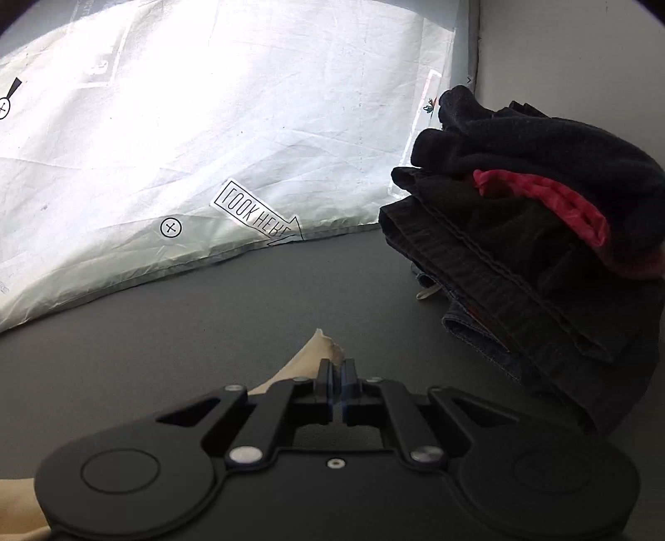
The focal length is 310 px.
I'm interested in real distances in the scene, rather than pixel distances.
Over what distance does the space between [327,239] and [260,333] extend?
0.202m

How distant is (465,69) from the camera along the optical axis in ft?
1.283

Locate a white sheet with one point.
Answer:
(207, 124)

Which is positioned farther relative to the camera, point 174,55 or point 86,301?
point 86,301

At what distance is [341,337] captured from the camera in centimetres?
28.5

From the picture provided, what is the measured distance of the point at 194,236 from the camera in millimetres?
374

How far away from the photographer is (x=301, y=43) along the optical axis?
0.286 meters

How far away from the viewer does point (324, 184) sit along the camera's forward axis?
0.433 metres

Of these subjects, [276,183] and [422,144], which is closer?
[422,144]

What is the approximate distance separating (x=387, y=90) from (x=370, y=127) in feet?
0.206

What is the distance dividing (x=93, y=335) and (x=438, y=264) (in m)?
0.355

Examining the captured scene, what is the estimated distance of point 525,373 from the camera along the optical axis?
0.173 metres

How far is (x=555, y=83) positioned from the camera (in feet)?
0.992

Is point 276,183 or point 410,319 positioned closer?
point 410,319

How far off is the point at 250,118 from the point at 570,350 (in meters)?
0.391

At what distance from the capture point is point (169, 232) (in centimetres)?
36.0

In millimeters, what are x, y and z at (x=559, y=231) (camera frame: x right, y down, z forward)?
(124, -33, 141)

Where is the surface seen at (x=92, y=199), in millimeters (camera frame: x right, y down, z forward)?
(-295, -107, 272)
